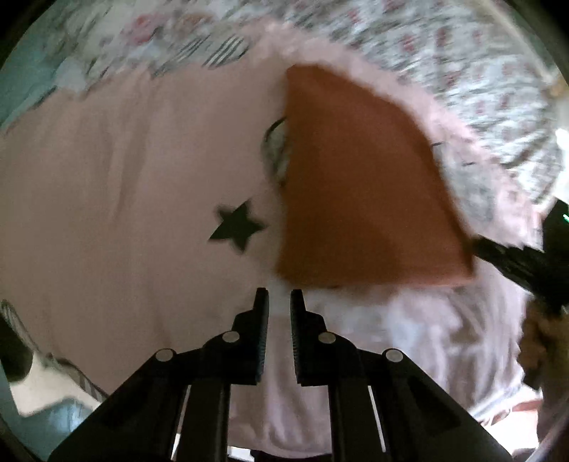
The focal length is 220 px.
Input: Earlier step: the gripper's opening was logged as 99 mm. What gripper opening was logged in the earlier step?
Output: 99 mm
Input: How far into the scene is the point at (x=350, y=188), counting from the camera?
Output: 16.0 centimeters
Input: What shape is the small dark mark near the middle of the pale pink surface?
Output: It is shaped like a five-pointed star.
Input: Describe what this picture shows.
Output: A black gripper reaches over a pale pink surface with a patterned border, where a rust-brown item that looks like folded fabric lies near a dark star.
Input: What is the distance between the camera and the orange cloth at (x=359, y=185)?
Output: 16.4 centimeters
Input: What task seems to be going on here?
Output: It looks like a rust-brown piece of fabric is being handled or folded.
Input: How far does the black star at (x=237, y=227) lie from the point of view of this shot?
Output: 16.2 centimeters
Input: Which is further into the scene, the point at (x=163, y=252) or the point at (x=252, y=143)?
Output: The point at (x=252, y=143)
